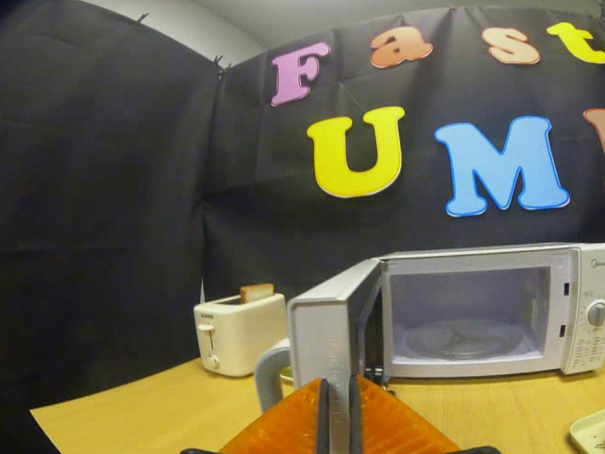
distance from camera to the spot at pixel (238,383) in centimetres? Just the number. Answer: 49.9
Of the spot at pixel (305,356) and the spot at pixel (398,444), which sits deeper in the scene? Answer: spot at pixel (305,356)
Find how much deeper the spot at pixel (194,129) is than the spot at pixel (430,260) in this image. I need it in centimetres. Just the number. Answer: 66.9
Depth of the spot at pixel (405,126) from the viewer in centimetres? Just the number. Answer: 80.6
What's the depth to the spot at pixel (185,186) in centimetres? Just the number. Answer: 102.8
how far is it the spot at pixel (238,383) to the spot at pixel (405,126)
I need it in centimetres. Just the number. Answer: 85.6
